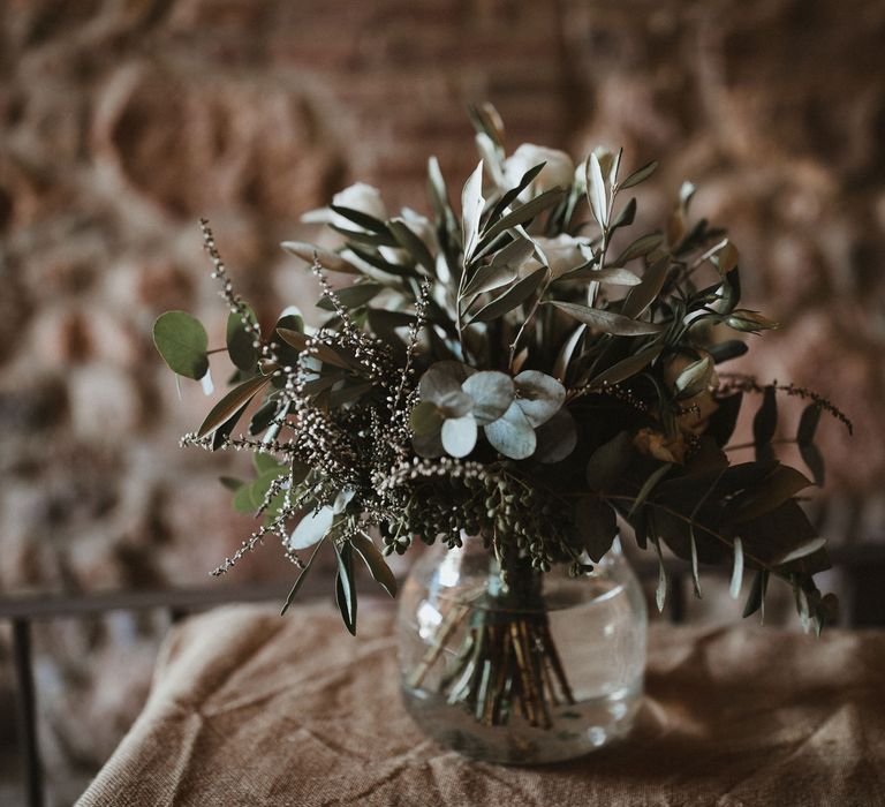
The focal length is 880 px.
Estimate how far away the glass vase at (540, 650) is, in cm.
73.4
